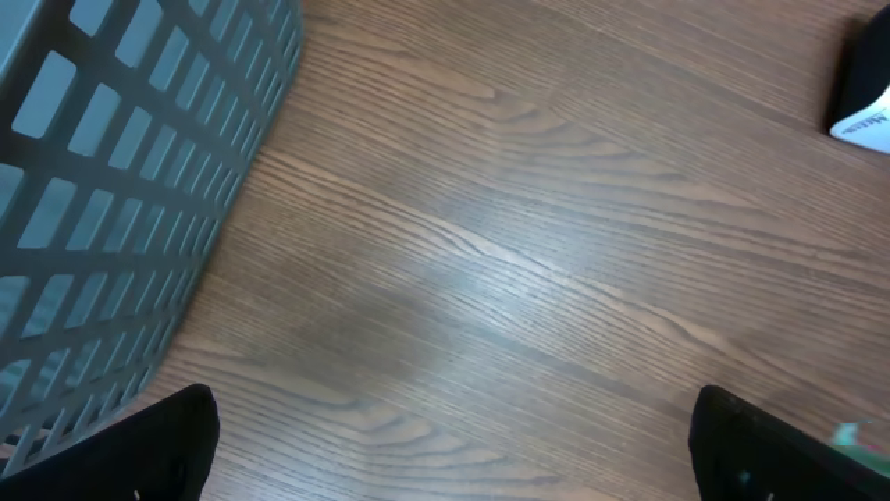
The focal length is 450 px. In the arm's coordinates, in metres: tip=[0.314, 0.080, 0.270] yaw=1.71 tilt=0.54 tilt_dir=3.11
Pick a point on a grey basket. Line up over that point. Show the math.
Grey basket: at (146, 82)
Where the gripper would land: (411, 318)
Gap right in the image ≈ -0.112 m
Gap up in the image ≈ 0.106 m
Image right, in the arm's axes = (cos(yaw), sin(yaw)) = (cos(1.71), sin(1.71)) = (-0.139, 0.990)
Image up, in the arm's axes = (-sin(yaw), cos(yaw)) = (-0.990, -0.139)
Move = gap right × image right + gap up × image up = -0.112 × (-0.139, 0.990) + 0.106 × (-0.990, -0.139) = (-0.089, -0.126) m
Target = tip + move = (0.314, 0.080) + (-0.089, -0.126) = (0.225, -0.046) m
Length of the move = √((-0.089)² + (-0.126)²) = 0.154 m
Lined up to begin with (within 0.02 m)? 0.154 ≥ 0.02, so no
